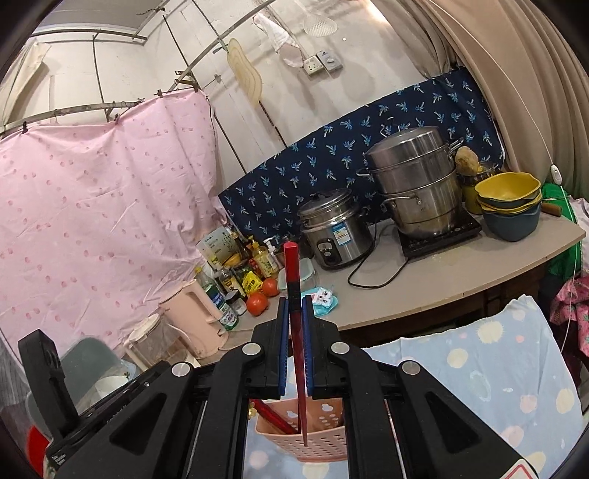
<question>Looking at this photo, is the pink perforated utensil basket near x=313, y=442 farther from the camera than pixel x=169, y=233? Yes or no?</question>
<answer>No.</answer>
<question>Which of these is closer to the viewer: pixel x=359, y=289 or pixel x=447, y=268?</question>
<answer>pixel x=447, y=268</answer>
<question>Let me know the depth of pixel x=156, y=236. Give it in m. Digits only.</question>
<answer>0.822</answer>
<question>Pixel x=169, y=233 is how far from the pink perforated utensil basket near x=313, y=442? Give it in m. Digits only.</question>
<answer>0.965</answer>
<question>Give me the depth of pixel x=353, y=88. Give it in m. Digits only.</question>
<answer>0.862</answer>
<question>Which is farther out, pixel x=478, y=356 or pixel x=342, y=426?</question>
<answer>pixel x=478, y=356</answer>
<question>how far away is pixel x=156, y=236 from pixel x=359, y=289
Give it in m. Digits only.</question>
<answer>0.809</answer>
